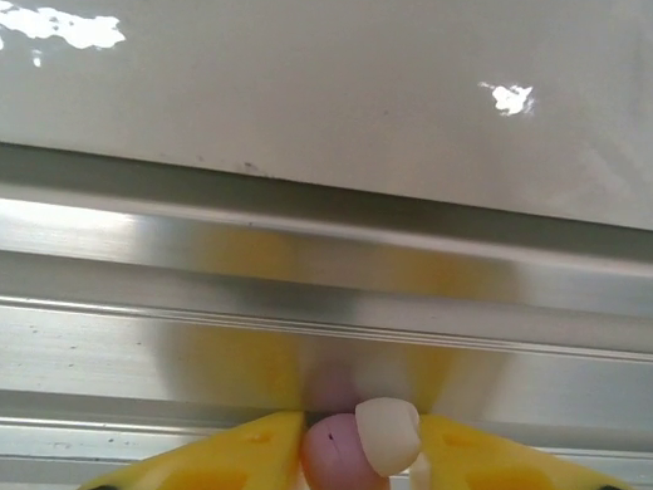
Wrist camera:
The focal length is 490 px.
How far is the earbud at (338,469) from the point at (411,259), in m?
0.039 m
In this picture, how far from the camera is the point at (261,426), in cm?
8.4 cm
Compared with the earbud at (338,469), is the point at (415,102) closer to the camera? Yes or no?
yes
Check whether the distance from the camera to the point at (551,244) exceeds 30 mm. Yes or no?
yes
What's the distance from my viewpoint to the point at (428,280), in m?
0.073 m
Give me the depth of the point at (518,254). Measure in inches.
2.8 in
